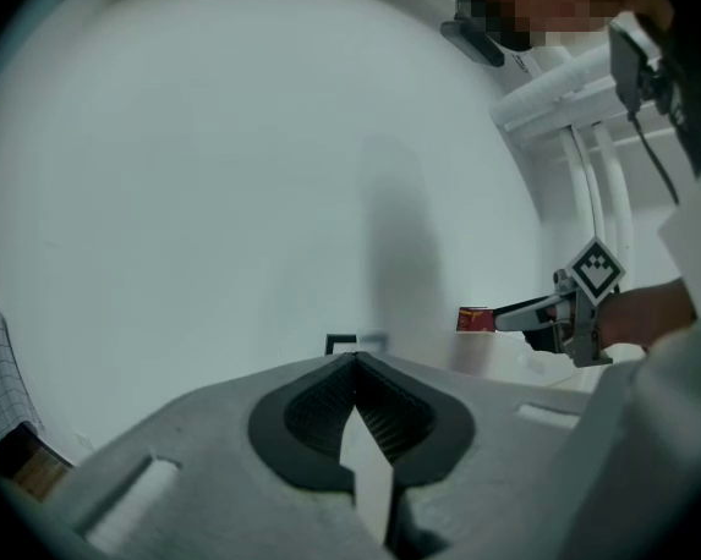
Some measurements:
[INFO] camera depth of the spot at pixel (503,136): 60.7 cm
[INFO] Euclidean the spot at pixel (283,195)–the spot at pixel (304,197): 4.5 cm
[INFO] the spot at pixel (304,197) distance from viewpoint: 37.2 cm
[INFO] distance from camera to the spot at pixel (432,313): 53.5 cm
[INFO] range to the spot at pixel (498,195): 64.4 cm
[INFO] the spot at pixel (283,195) depth: 35.6 cm
[INFO] the spot at pixel (277,114) depth estimate: 32.5 cm
